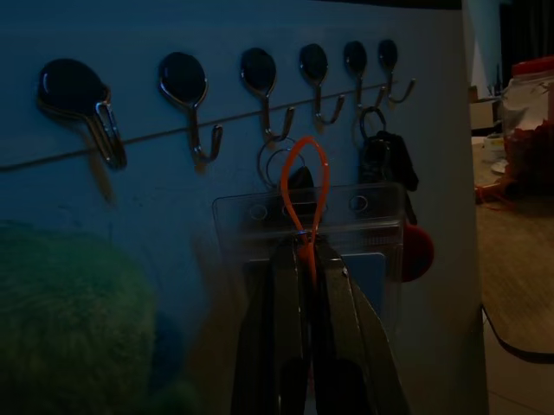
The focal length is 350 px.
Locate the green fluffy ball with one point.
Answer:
[73, 319]

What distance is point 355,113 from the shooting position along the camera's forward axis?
0.742 feet

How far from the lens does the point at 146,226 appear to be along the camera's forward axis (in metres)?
0.135

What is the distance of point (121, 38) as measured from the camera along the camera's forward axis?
0.398 feet

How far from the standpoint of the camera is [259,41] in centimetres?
16.7

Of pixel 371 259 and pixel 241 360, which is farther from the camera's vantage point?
pixel 371 259

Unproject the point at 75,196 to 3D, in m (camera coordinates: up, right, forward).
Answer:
(0.004, -0.069, 0.116)

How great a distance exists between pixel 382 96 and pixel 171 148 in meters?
0.166

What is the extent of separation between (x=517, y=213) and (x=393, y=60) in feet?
1.684

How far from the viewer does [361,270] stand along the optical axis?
0.432 feet

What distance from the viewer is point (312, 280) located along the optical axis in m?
0.091

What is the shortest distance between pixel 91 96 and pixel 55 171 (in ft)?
0.089

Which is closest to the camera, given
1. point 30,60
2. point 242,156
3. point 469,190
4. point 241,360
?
point 241,360

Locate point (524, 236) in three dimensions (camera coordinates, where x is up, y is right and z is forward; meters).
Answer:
(-0.043, 0.379, 0.526)

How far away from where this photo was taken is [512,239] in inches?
20.65

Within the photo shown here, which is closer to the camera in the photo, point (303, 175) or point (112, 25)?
point (112, 25)

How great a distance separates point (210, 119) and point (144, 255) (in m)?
0.064

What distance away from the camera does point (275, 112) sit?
0.581ft
